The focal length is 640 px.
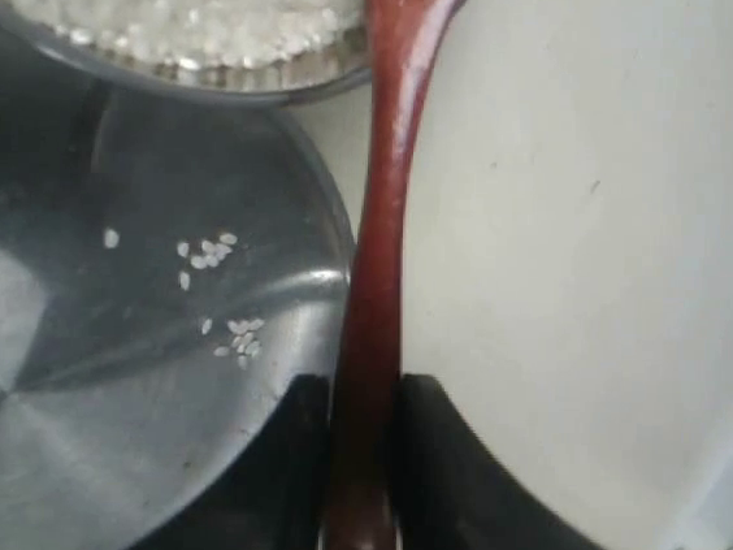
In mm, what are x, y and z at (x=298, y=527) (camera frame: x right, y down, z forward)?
(-8, 29, 74)

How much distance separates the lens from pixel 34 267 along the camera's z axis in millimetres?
160

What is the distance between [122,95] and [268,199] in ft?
0.159

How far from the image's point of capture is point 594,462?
1.453ft

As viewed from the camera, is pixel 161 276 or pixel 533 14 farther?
pixel 533 14

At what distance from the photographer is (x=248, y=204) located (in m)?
0.185

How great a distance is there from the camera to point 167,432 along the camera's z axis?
203 millimetres

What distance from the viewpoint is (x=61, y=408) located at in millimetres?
179

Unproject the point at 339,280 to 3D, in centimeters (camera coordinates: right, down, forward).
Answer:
(-0.9, 0.2, 20.6)

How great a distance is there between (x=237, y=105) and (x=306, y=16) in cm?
2.7

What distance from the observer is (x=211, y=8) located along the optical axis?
111 millimetres

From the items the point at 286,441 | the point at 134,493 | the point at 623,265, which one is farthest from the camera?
the point at 623,265

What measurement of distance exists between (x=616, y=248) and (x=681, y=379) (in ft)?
0.642

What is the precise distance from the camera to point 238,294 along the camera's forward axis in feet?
0.647

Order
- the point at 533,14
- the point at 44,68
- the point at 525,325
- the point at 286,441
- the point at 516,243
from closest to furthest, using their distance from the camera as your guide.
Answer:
1. the point at 286,441
2. the point at 44,68
3. the point at 533,14
4. the point at 516,243
5. the point at 525,325

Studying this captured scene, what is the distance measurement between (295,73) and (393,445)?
0.071 m

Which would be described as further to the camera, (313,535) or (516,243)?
(516,243)

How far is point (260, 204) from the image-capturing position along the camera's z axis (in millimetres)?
186

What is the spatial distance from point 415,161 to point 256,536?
181 millimetres

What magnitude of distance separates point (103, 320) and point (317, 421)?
0.336 ft

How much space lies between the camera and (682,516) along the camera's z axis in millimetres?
626

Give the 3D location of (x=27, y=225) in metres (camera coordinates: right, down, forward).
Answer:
(-0.082, -0.012, 0.156)

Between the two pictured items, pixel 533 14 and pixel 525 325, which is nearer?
pixel 533 14
